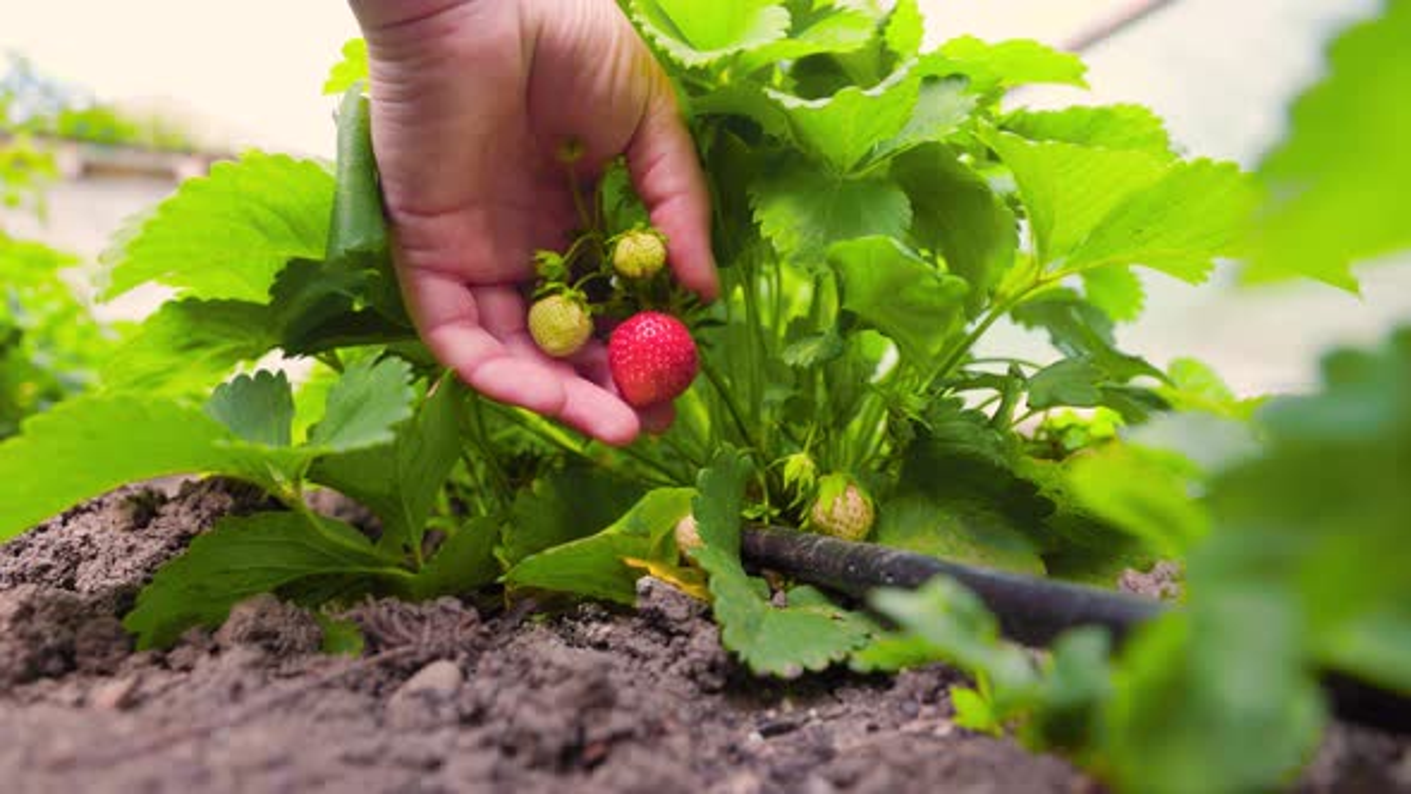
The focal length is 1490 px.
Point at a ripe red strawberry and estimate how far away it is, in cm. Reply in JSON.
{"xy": [651, 359], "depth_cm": 42.1}
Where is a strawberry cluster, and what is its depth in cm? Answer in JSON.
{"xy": [625, 312], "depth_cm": 45.1}
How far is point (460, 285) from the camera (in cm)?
43.6
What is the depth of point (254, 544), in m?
0.39
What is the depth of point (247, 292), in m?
0.45
